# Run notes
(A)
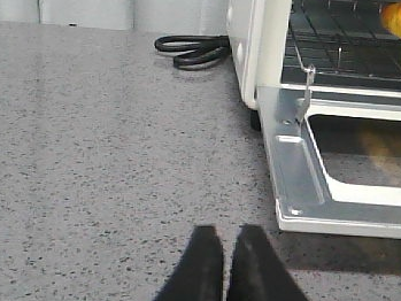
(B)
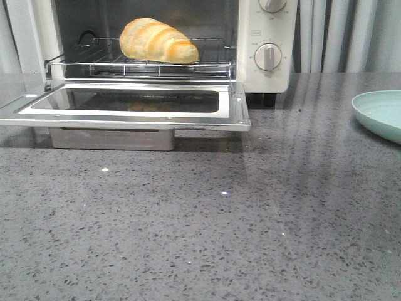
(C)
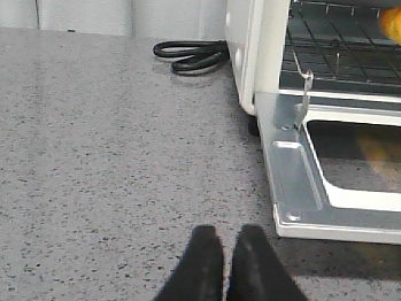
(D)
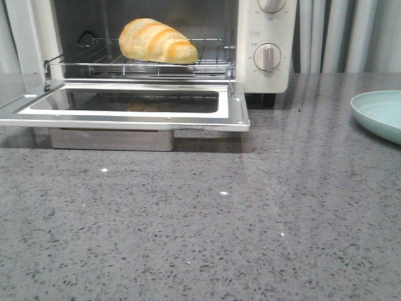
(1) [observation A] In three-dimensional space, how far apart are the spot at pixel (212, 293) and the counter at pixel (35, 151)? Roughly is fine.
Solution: As the crow flies, the spot at pixel (212, 293) to the counter at pixel (35, 151) is 13 inches.
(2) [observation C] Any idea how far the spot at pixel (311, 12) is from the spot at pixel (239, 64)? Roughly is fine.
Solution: The distance separating the spot at pixel (311, 12) and the spot at pixel (239, 64) is roughly 8 inches.
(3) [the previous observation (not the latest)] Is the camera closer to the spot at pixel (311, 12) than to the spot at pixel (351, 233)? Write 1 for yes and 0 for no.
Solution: 0
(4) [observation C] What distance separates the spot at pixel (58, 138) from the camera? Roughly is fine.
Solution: The range from the camera to the spot at pixel (58, 138) is 16 inches.
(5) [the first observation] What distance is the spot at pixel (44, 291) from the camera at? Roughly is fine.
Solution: The spot at pixel (44, 291) appears at a camera distance of 11 inches.
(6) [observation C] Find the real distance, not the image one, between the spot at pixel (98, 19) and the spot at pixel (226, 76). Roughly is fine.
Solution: The direct distance between the spot at pixel (98, 19) and the spot at pixel (226, 76) works out to 7 inches.
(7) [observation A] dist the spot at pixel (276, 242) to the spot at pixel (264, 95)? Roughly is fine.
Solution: As the crow flies, the spot at pixel (276, 242) to the spot at pixel (264, 95) is 5 inches.
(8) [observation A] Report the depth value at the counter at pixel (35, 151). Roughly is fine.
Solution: In camera coordinates, the counter at pixel (35, 151) has a depth of 15 inches.
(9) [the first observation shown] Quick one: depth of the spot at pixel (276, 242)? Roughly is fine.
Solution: Relative to the camera, the spot at pixel (276, 242) sits at a depth of 12 inches.
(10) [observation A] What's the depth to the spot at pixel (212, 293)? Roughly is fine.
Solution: The z-distance from the camera to the spot at pixel (212, 293) is 4 inches.
